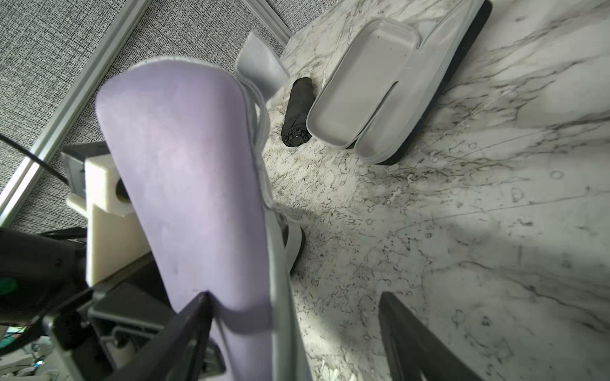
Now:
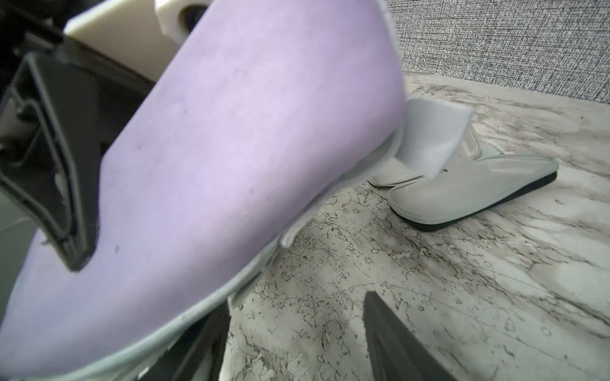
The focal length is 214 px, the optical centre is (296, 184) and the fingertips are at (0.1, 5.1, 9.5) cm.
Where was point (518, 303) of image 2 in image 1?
[517, 165]
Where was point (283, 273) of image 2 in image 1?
[312, 280]
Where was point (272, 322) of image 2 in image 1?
[321, 328]
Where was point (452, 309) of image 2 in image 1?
[456, 216]
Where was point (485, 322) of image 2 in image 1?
[492, 208]
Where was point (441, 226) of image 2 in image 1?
[411, 141]
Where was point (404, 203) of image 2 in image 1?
[376, 144]
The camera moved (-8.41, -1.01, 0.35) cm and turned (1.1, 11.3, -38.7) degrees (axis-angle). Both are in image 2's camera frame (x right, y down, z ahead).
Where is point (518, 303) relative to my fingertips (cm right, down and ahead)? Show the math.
In image 1: (517, 165)
Lens distortion: small
With the camera's turn undone = (517, 165) rotated by (-1.1, -11.3, 38.7) degrees = (416, 281)
Parallax in x = 416 - 518 = -102 px
Pixels from centre = 416 - 296 = 120 px
Depth = (focal length * move right - pixels from centre * move ahead) / parallax = (214 * (-8.41) - 120 * 0.35) / (-102) = (-1799.74 - 42) / (-102) = -1841.74 / (-102) = 18.1 cm
Right of the camera ~ 18.8 cm
Down from the camera ~ 9.5 cm
Offset = (right, down, depth) - fingertips = (18.8, 9.5, 18.1) - (0.1, 5.1, 9.5) = (18.7, 4.4, 8.6) cm
If I closed now, would that point be between the fingertips? no
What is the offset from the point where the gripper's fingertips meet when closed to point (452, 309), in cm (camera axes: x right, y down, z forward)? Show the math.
In image 1: (456, 216)
Lens distortion: small
With the camera's turn undone = (456, 216) rotated by (-1.1, -11.3, 38.7) degrees = (352, 288)
Parallax in x = 352 - 452 = -100 px
Pixels from centre = 352 - 296 = 56 px
Depth = (focal length * move right - pixels from centre * move ahead) / parallax = (214 * (-8.41) - 56 * 0.35) / (-100) = (-1799.74 - 19.6) / (-100) = -1819.34 / (-100) = 18.2 cm
Right of the camera ~ 13.3 cm
Down from the camera ~ 9.9 cm
Offset = (right, down, depth) - fingertips = (13.3, 9.9, 18.2) - (0.1, 5.1, 9.5) = (13.2, 4.8, 8.7) cm
If I closed now, would that point be between the fingertips? no
